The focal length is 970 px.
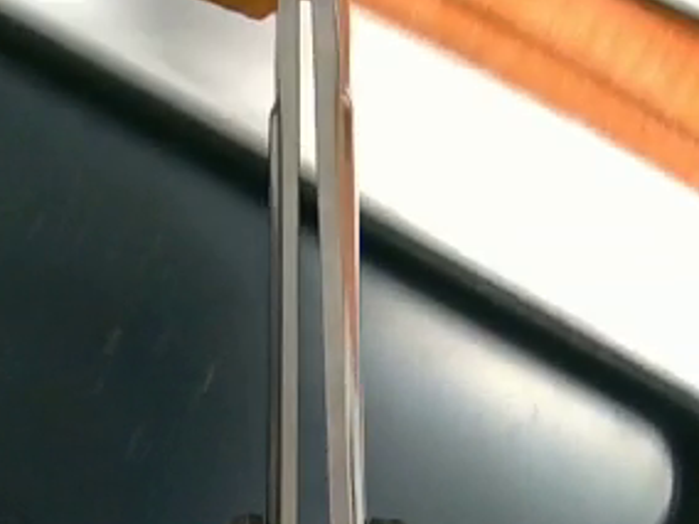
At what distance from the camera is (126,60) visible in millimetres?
326

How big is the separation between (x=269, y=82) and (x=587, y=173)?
0.11m

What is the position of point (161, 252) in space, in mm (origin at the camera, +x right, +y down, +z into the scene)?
(-62, -3, 321)

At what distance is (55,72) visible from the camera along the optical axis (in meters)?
0.32

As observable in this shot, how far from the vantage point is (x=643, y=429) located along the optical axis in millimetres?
321

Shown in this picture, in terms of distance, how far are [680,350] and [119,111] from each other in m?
0.20

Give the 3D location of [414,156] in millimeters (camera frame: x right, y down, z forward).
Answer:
(21, -34, 326)

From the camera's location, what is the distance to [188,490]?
1.037ft

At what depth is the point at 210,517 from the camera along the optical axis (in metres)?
0.32

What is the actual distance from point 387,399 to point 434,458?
2.5cm

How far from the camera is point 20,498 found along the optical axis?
315 mm

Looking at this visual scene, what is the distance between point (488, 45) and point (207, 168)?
0.321ft

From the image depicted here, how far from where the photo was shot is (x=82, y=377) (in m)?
0.32

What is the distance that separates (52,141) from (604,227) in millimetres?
183

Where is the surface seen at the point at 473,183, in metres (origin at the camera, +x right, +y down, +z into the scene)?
(0.041, -0.025, 0.326)

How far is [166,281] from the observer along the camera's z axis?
0.32m

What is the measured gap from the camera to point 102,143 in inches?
12.71

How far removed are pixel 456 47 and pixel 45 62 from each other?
13.1cm
